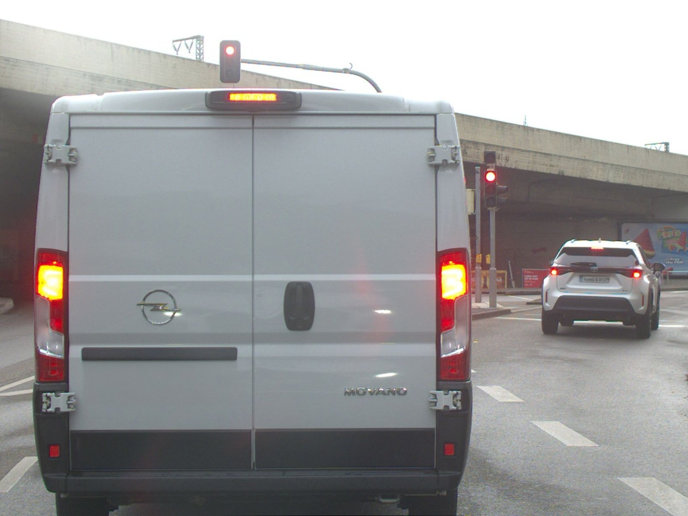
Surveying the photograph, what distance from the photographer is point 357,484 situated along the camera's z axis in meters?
6.65

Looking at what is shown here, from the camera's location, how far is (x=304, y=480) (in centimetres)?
667

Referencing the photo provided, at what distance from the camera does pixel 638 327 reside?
87.0 ft

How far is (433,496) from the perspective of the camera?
6620mm

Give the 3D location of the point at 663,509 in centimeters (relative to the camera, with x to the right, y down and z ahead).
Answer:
(187, 146, 862)

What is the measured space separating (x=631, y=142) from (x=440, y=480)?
5897 centimetres

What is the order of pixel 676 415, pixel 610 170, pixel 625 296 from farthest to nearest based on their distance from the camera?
pixel 610 170 > pixel 625 296 > pixel 676 415

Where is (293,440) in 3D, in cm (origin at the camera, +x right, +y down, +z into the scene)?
(-23, 81, 656)

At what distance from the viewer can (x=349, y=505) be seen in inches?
266

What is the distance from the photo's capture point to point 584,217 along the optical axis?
72133 millimetres

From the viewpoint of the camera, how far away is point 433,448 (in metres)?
6.66

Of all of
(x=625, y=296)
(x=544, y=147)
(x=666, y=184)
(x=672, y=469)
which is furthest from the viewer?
(x=666, y=184)

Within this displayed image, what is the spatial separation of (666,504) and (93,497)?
375cm

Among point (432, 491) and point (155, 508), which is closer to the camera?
point (432, 491)

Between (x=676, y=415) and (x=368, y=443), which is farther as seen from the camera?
(x=676, y=415)

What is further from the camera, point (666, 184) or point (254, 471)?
point (666, 184)

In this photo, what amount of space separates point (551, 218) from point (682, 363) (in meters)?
53.9

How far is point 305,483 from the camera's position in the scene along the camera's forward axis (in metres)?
6.66

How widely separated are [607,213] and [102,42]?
37534 mm

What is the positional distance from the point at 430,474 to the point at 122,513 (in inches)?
64.8

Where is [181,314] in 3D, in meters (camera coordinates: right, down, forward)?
(-0.74, 0.25, 6.67)

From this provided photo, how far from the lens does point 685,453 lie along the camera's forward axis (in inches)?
437

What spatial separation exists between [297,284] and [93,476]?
1.25 metres
